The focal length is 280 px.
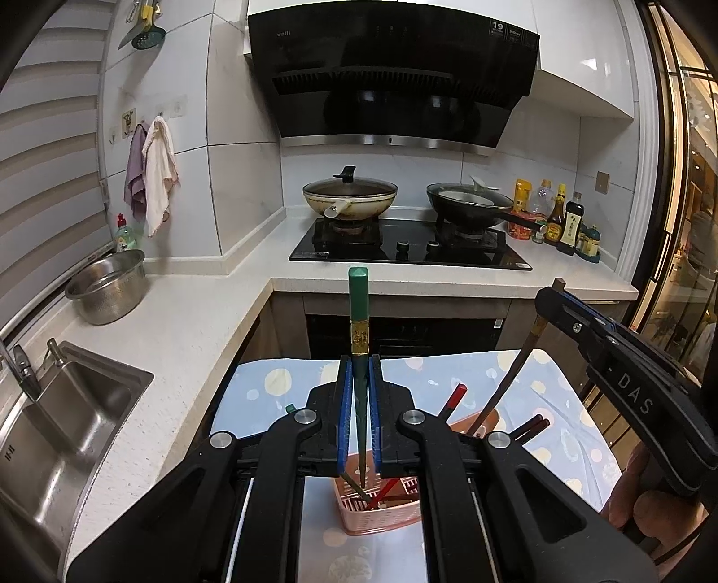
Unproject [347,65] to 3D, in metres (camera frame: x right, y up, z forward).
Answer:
(-0.038, 0.681, 0.627)

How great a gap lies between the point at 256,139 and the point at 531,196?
1.18 m

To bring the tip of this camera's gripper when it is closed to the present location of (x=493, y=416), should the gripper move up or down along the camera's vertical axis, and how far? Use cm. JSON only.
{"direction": "down", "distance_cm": 10.5}

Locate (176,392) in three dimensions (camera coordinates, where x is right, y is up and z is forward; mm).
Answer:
(-296, -164, 351)

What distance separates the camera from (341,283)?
0.69 meters

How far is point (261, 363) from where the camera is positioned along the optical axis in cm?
48.5

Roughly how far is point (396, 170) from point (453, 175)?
0.25m

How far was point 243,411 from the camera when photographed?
0.40 m

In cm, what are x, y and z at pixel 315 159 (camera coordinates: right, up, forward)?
(-18.8, 56.1, 107.9)

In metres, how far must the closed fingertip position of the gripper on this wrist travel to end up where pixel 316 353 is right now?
0.74

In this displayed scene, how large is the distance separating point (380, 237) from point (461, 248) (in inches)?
11.04

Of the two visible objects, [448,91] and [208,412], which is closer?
[208,412]

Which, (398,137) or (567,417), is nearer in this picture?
(567,417)

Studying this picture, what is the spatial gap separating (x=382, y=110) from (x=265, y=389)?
96.2 centimetres

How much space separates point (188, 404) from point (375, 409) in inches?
15.38

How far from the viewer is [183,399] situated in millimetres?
342

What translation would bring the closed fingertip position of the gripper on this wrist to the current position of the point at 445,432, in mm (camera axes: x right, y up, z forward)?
(24, -5, -62)

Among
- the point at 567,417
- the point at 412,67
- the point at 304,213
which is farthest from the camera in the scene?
the point at 304,213

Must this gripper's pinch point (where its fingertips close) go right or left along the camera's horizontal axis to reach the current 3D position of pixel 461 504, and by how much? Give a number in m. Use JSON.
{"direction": "right", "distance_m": 0.022}

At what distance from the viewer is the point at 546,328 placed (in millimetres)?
754

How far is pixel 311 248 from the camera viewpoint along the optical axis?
844mm

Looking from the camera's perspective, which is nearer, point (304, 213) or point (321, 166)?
point (321, 166)

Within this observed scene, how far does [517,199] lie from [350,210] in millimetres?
815

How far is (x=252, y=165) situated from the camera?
817 millimetres

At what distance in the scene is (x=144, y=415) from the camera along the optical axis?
0.30m

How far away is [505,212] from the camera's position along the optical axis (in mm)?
737

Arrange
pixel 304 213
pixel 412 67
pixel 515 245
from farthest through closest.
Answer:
pixel 304 213
pixel 515 245
pixel 412 67
